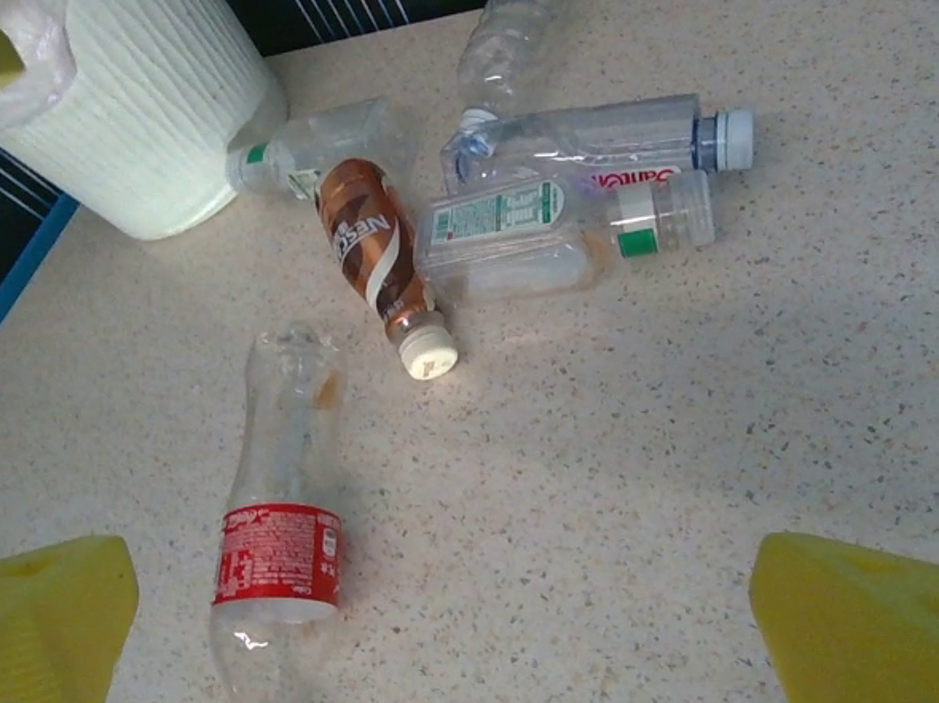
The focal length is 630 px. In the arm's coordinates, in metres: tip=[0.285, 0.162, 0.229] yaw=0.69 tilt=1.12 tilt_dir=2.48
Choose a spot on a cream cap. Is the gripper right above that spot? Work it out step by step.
Cream cap: pixel (429, 353)
Spot straight below the gripper: (653, 695)
Gap right in the image ≈ -0.085 m
Gap up in the image ≈ 0.173 m
Image right, in the arm's axes = (cos(yaw), sin(yaw)) = (cos(0.69), sin(0.69)) = (0.771, 0.637)
Image up, in the arm's axes = (-sin(yaw), cos(yaw)) = (-0.637, 0.771)
Move = gap right × image right + gap up × image up = -0.085 × (0.771, 0.637) + 0.173 × (-0.637, 0.771) = (-0.176, 0.079) m
Goal = tip + move = (0.285, 0.162) + (-0.176, 0.079) = (0.109, 0.241) m
Length of the move = √((-0.176)² + 0.079²) = 0.193 m
Lined up (within 0.02 m)? 0.193 ≥ 0.02, so no
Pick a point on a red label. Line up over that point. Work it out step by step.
Red label: pixel (278, 536)
Spot straight below the gripper: (653, 695)
Gap right in the image ≈ -0.154 m
Gap up in the image ≈ 0.069 m
Image right, in the arm's axes = (cos(yaw), sin(yaw)) = (cos(0.69), sin(0.69)) = (0.771, 0.637)
Image up, in the arm's axes = (-sin(yaw), cos(yaw)) = (-0.637, 0.771)
Move = gap right × image right + gap up × image up = -0.154 × (0.771, 0.637) + 0.069 × (-0.637, 0.771) = (-0.163, -0.045) m
Goal = tip + move = (0.285, 0.162) + (-0.163, -0.045) = (0.122, 0.117) m
Length of the move = √((-0.163)² + (-0.045)²) = 0.169 m
Lined up before the move (within 0.02 m)? 0.169 ≥ 0.02, so no
